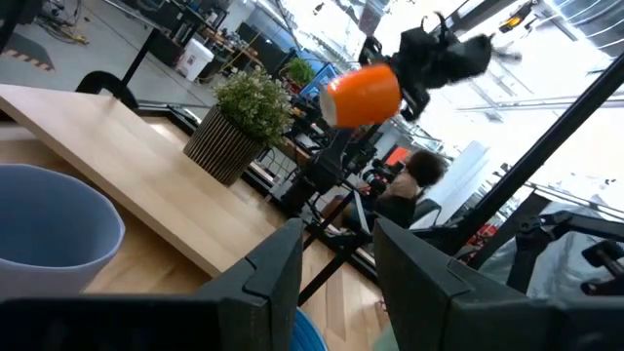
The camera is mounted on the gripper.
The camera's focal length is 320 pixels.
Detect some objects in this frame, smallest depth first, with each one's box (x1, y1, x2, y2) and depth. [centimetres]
light purple cup: [0, 165, 125, 299], 21.4 cm
wooden board: [0, 85, 275, 277], 38.7 cm
wooden board: [0, 118, 389, 351], 55.6 cm
potted plant: [183, 68, 291, 185], 59.8 cm
potted plant: [286, 58, 315, 89], 275.0 cm
white bucket: [176, 39, 214, 81], 371.8 cm

